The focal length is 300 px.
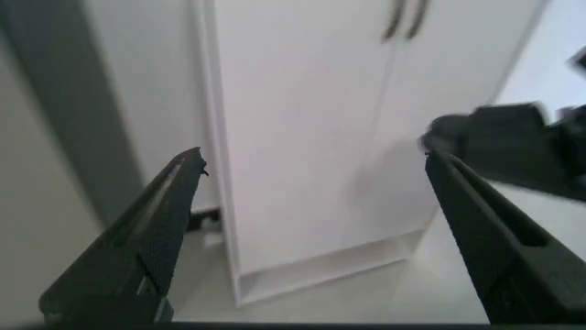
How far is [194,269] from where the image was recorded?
2.555ft

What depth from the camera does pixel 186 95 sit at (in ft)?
2.000

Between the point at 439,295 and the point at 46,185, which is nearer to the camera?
the point at 46,185

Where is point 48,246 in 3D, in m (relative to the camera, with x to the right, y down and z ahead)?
(-0.344, 0.108, 0.416)

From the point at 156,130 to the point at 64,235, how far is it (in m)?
0.290

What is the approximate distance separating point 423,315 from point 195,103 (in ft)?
2.387

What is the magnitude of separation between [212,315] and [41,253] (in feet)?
1.287

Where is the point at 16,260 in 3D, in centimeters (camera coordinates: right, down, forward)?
(-38.9, 12.8, 41.6)

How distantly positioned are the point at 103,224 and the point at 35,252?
10.2cm

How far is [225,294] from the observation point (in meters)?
0.735

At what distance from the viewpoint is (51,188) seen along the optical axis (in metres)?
0.360

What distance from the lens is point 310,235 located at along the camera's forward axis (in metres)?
0.639

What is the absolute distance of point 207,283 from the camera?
75.2 cm

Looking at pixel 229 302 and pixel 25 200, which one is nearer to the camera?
pixel 25 200

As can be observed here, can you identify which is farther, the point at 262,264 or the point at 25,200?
the point at 262,264

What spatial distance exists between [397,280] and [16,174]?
798mm

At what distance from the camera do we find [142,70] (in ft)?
1.802

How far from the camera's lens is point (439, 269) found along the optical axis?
0.813 metres

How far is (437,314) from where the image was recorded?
0.729 metres

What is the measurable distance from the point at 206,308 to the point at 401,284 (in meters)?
0.496

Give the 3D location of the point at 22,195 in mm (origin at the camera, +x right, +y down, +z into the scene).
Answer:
(-324, 31, 355)
